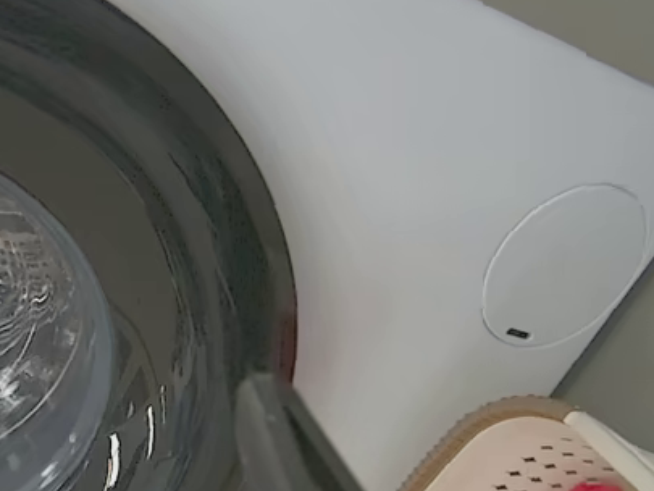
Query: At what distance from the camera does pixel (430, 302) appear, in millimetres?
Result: about 489 millimetres
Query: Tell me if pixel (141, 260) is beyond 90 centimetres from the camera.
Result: no
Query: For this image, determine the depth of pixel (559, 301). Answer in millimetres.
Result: about 525 millimetres
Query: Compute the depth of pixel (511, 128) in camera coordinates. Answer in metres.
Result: about 0.453 metres
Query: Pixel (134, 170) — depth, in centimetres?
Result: about 36.2 centimetres
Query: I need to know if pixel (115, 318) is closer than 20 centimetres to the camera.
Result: no
